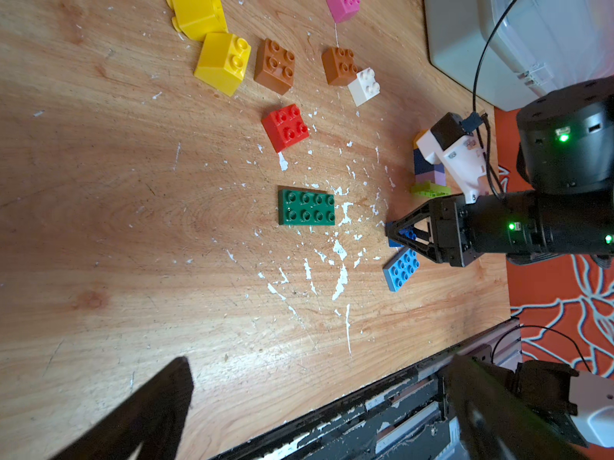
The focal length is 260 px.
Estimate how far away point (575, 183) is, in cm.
19.5
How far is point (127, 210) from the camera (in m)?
0.176
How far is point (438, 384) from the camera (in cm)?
40.1
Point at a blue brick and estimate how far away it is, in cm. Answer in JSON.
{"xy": [401, 267], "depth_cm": 34.4}
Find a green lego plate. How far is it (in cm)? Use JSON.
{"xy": [304, 208], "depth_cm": 25.6}
